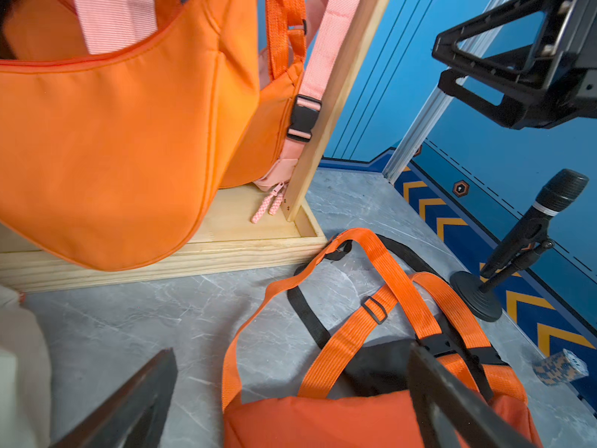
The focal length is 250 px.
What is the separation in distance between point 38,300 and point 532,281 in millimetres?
921

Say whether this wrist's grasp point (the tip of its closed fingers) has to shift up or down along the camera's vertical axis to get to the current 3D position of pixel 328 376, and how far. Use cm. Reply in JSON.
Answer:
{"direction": "down", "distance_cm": 12.5}

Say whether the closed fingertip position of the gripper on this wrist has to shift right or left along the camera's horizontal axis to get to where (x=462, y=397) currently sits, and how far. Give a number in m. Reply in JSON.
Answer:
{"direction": "right", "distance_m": 0.046}

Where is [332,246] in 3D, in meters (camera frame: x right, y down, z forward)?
(0.060, 0.038, 0.455)

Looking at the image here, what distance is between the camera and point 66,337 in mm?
269

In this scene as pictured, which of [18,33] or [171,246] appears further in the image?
[18,33]

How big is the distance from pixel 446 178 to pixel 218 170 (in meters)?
0.79

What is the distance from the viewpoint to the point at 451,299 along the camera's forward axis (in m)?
0.50

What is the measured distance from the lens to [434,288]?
1.718 ft

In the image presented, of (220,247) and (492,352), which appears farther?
(492,352)

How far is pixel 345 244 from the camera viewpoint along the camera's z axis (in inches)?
19.52

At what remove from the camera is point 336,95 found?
36.8 centimetres

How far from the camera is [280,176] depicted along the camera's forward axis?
1.588 feet

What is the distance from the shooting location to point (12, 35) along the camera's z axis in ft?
0.92

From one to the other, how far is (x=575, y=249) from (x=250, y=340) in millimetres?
701

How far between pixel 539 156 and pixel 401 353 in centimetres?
57.4

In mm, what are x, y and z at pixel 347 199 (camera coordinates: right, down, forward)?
(131, -62, 680)

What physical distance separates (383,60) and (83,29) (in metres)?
0.63

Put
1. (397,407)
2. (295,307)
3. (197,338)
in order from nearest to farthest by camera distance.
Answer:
1. (397,407)
2. (197,338)
3. (295,307)

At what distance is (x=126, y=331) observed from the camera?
0.962 feet

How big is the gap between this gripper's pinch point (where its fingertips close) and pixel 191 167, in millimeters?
145

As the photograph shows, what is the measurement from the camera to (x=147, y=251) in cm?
21.4

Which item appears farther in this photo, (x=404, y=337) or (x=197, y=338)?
(x=404, y=337)

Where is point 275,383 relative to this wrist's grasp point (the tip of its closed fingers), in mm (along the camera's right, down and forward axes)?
(-28, 138, 221)

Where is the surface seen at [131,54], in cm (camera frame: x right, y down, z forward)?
(-12.1, -11.5, 17.7)

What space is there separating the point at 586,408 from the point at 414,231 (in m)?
0.42

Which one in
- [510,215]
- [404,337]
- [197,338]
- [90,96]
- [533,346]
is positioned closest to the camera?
[90,96]
